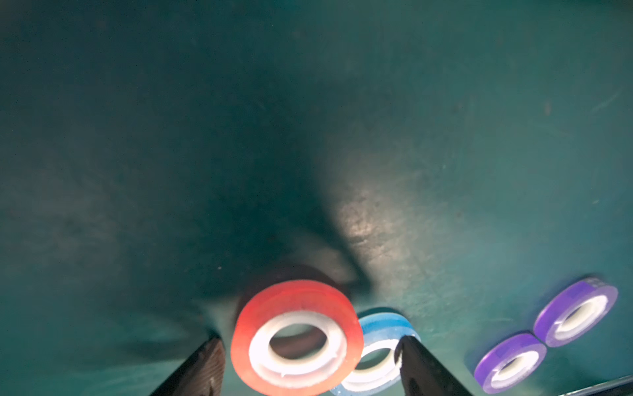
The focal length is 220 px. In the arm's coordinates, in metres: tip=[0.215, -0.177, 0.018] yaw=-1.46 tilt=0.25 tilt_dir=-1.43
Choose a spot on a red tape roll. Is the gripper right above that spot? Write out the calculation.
Red tape roll: pixel (295, 301)
Going straight down, the gripper lands at: (310, 323)
Offset right in the picture ≈ -0.007 m
Offset up in the picture ≈ 0.020 m
Picture right, in the arm's axes = (cos(yaw), sin(yaw)) = (cos(-1.46), sin(-1.46)) = (0.111, -0.994)
Picture up, in the arm's axes = (-sin(yaw), cos(yaw)) = (0.994, 0.111)
Move = offset right × picture right + offset up × picture up = -0.007 × (0.111, -0.994) + 0.020 × (0.994, 0.111) = (0.019, 0.009) m
Goal = tip + move = (0.215, -0.177) + (0.019, 0.009) = (0.234, -0.168) m
Distance to move = √(0.019² + 0.009²) = 0.021 m
Lined up (within 0.02 m)? 0.021 ≥ 0.02, so no
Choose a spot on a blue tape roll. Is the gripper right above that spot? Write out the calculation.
Blue tape roll: pixel (385, 326)
Going straight down, the gripper lands at: (310, 323)
Offset right in the picture ≈ 0.037 m
Offset up in the picture ≈ -0.009 m
Picture right, in the arm's axes = (cos(yaw), sin(yaw)) = (cos(-1.46), sin(-1.46)) = (0.111, -0.994)
Picture up, in the arm's axes = (-sin(yaw), cos(yaw)) = (0.994, 0.111)
Move = offset right × picture right + offset up × picture up = 0.037 × (0.111, -0.994) + (-0.009) × (0.994, 0.111) = (-0.005, -0.038) m
Goal = tip + move = (0.215, -0.177) + (-0.005, -0.038) = (0.210, -0.215) m
Distance to move = √((-0.005)² + (-0.038)²) = 0.038 m
Lined up (within 0.02 m)? 0.038 ≥ 0.02, so no
